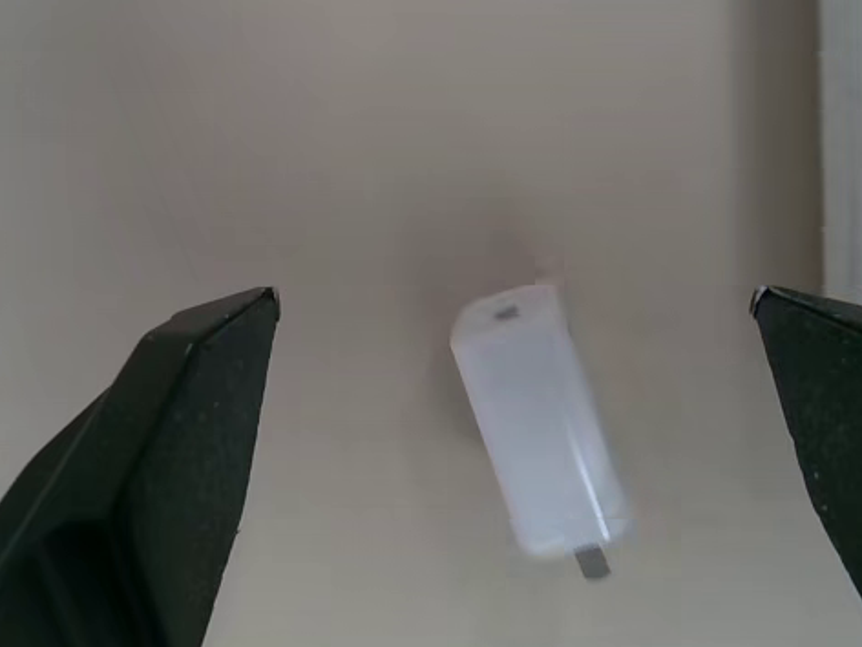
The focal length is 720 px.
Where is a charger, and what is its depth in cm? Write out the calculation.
Position in the image: (537, 419)
Edge pixels: (488, 454), (598, 419)
Size in pixels = sqrt((598 - 488)**2 + (454 - 419)**2) = 115 px
Actual size ~ 2.2 cm
Depth = focal length * actual size / size in pixels = 720 * 2.2 / 115 = 13.8 cm
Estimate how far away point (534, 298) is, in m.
0.142
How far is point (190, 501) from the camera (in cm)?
7.1
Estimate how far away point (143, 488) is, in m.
0.063
